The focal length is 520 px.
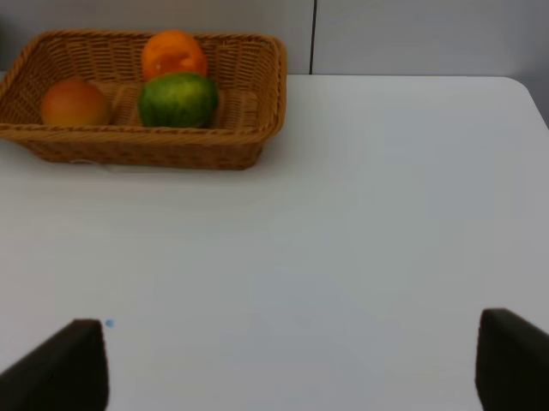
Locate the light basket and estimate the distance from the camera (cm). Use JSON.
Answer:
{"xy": [147, 145], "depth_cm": 48.5}

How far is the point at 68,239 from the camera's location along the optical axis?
48.1 centimetres

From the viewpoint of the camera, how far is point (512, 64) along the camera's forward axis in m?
0.639

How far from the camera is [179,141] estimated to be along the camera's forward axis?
47.9 cm

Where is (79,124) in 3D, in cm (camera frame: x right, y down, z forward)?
(-19.8, -8.6, 52.7)

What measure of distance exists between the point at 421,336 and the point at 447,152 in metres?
0.226

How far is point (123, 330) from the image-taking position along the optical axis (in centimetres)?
41.8

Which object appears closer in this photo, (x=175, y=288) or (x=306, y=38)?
(x=175, y=288)

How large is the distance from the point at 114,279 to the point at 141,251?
0.035 m

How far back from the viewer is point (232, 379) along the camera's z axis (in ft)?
1.277

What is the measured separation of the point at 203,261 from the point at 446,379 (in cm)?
22.0

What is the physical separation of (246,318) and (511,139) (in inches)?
13.95

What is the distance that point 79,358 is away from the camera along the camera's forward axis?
0.344ft

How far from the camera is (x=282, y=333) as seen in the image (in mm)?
414

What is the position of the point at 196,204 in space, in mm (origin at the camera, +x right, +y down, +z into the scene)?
(-77, -6, 508)

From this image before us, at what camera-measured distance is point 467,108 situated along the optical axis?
0.604 meters

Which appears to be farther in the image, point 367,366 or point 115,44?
point 115,44
